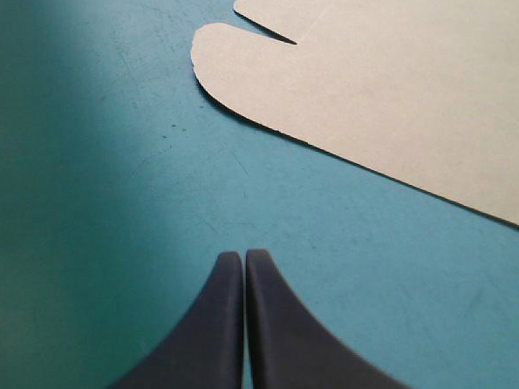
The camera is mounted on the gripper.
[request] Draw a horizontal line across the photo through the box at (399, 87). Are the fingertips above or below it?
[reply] Below
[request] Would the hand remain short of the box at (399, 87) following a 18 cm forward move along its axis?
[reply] Yes
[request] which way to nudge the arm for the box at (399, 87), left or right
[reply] Right
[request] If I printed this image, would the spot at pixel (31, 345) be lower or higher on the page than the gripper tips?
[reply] Lower
